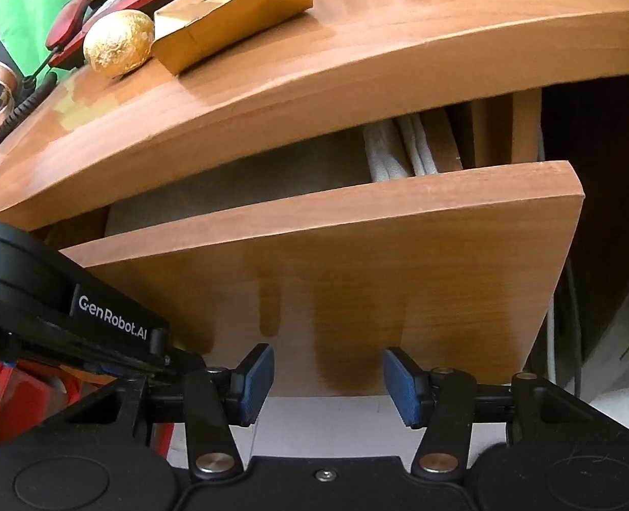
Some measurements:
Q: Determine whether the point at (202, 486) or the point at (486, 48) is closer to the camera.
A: The point at (202, 486)
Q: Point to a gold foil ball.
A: (119, 41)
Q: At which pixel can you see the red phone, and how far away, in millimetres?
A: (123, 2), 267 millimeters
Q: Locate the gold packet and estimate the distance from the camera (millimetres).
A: (234, 16), 102 millimeters
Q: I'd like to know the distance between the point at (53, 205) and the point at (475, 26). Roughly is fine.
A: Around 181 millimeters
